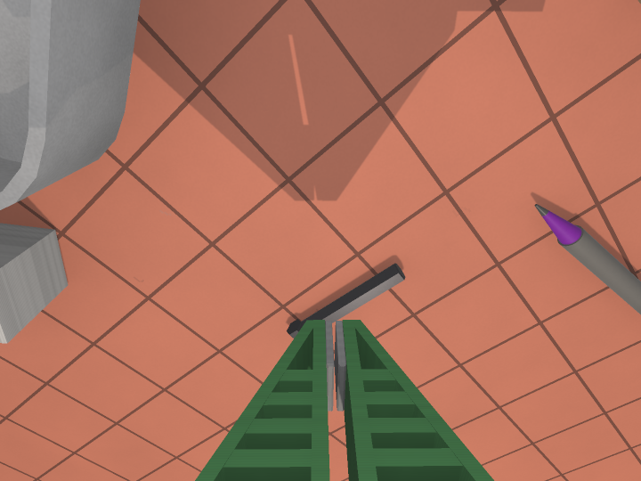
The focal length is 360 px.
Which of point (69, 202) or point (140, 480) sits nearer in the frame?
point (69, 202)

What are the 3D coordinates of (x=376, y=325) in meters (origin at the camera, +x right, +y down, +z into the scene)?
(0.023, 0.036, 0.151)

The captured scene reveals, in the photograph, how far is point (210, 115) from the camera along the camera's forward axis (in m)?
0.111

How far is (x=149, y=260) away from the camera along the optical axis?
0.136 m

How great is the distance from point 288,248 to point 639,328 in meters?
0.152

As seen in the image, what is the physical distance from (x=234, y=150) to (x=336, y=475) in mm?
187

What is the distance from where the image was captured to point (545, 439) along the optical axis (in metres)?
0.189

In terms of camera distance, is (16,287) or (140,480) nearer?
(16,287)

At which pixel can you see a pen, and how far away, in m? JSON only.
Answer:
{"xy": [595, 257], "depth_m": 0.126}

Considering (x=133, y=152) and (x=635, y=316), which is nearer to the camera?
(x=133, y=152)

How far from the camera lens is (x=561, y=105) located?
0.110 meters

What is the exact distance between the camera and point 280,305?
14.6 cm

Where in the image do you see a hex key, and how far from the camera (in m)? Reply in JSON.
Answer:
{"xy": [353, 297], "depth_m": 0.137}

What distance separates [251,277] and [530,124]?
10.8cm

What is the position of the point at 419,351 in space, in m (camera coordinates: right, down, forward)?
(0.043, 0.048, 0.158)

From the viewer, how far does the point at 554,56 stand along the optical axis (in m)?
0.104

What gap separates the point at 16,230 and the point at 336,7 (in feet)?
0.416

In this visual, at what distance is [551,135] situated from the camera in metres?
0.114

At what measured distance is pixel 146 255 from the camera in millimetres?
134
